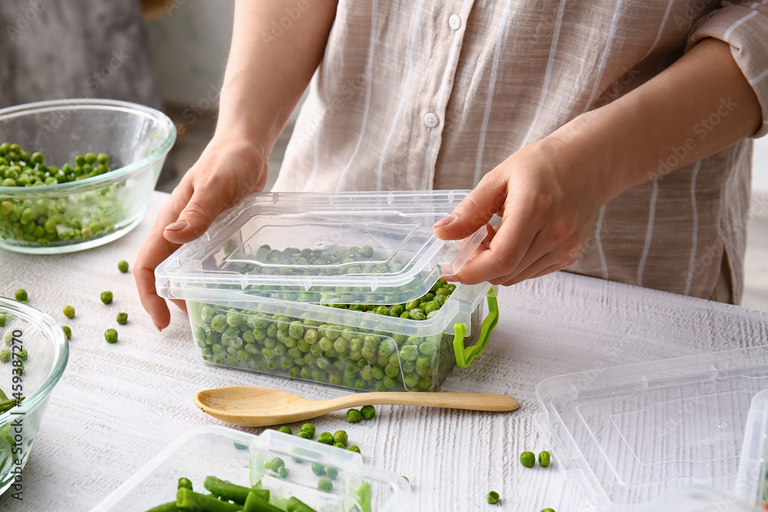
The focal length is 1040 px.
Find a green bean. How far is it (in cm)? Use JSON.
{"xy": [226, 490], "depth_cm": 56.7}
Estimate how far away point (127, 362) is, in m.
0.715
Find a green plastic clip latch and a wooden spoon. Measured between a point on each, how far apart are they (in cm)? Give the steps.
Green plastic clip latch: at (483, 337), depth: about 69.6 cm
Wooden spoon: at (307, 409), depth: about 65.7 cm
Offset across the image: about 12.3 cm
Depth offset = 69.6 - 65.7 = 3.9 cm
Distance = sqrt(offset across the image^2 + depth offset^2) = sqrt(12.3^2 + 3.9^2) = 12.9 cm
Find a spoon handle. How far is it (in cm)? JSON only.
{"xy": [430, 401], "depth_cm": 65.7}
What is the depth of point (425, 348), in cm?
65.7
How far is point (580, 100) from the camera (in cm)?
75.4
